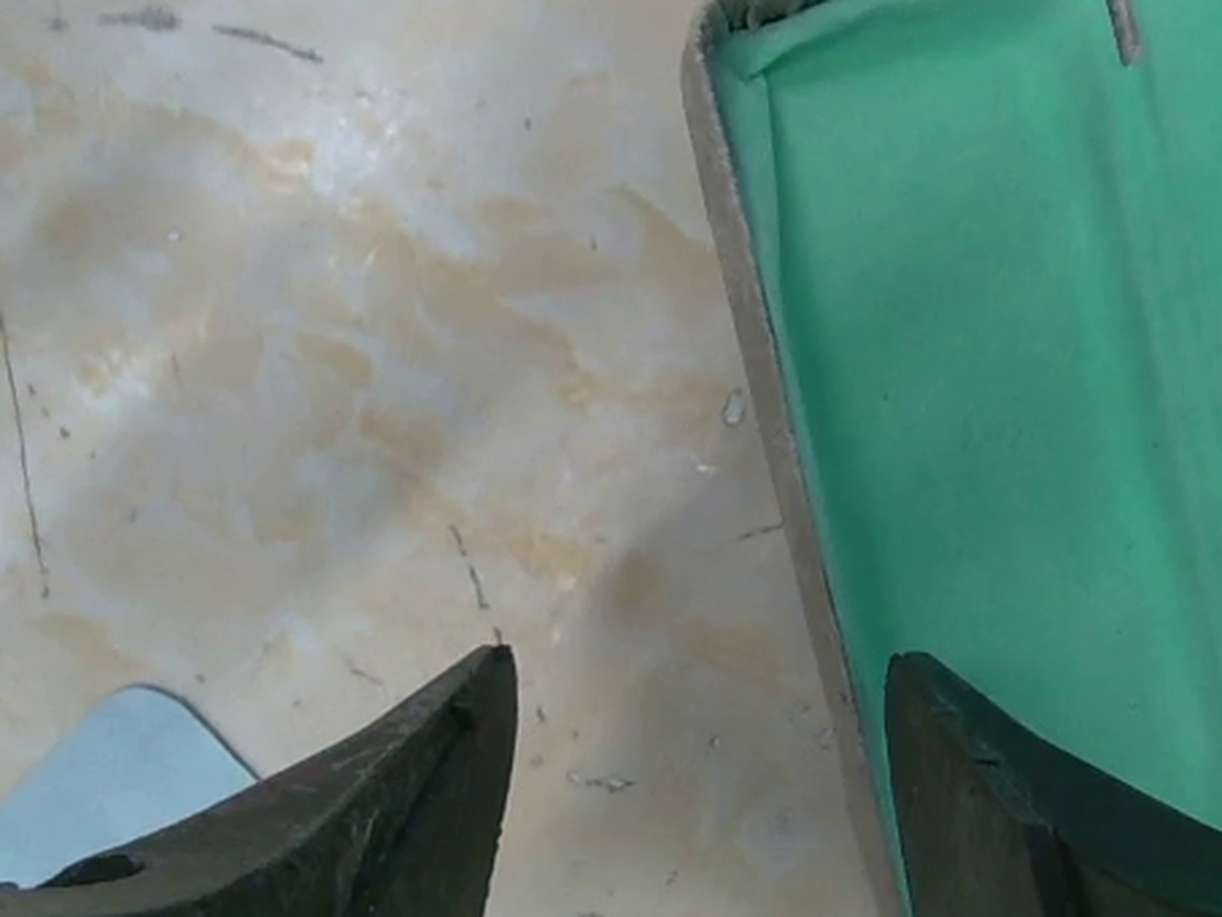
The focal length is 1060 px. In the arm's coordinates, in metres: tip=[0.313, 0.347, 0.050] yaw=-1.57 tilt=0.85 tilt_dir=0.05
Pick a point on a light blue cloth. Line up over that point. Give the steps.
Light blue cloth: at (144, 764)
Spot straight below the gripper: (714, 645)
Gap right in the picture ≈ -0.104 m
Gap up in the picture ≈ -0.023 m
Picture right, in the arm's axes = (cos(yaw), sin(yaw)) = (cos(-1.57), sin(-1.57)) = (0.001, -1.000)
Picture up, in the arm's axes = (-sin(yaw), cos(yaw)) = (1.000, 0.001)
Move = gap right × picture right + gap up × picture up = -0.104 × (0.001, -1.000) + (-0.023) × (1.000, 0.001) = (-0.023, 0.104) m
Target = tip + move = (0.313, 0.347) + (-0.023, 0.104) = (0.290, 0.451) m
Distance to move = √((-0.023)² + 0.104²) = 0.107 m
Lined up already (within 0.02 m)? 0.107 ≥ 0.02, so no
